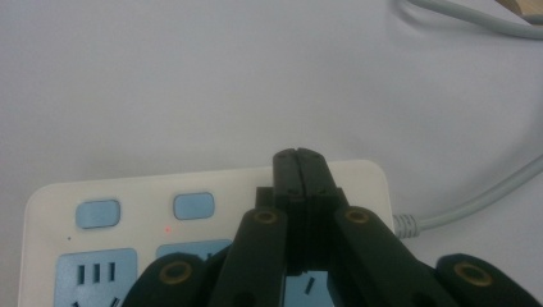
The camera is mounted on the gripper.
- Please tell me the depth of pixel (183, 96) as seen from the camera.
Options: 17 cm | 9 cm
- 17 cm
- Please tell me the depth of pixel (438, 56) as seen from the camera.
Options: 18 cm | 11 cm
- 18 cm
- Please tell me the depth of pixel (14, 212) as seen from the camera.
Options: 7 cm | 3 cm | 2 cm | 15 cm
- 15 cm
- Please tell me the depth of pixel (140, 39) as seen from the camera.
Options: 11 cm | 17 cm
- 17 cm
